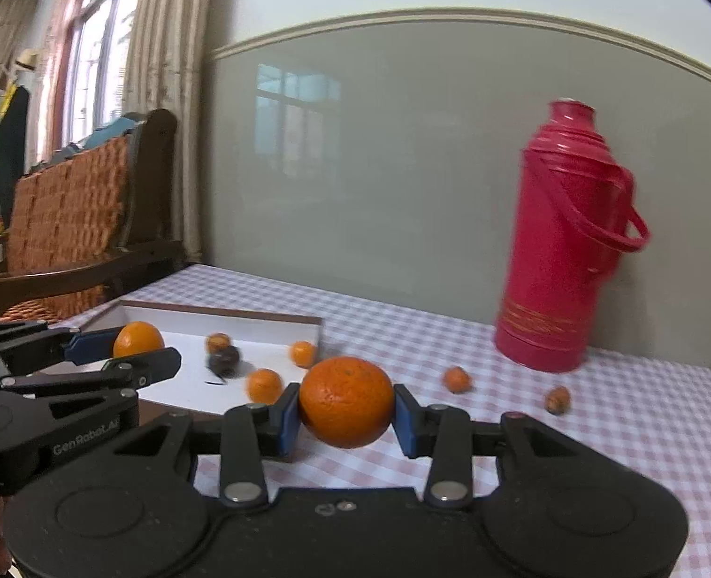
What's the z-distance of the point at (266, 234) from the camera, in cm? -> Roughly 70.1 cm from the viewpoint.
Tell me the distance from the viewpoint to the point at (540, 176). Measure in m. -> It's 0.346 m away.
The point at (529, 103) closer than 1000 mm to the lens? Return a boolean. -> true
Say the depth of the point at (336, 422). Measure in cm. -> Maybe 10.6 cm.
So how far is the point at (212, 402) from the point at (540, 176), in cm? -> roughly 43.0 cm
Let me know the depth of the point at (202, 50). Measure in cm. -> Roughly 65.8 cm from the viewpoint.
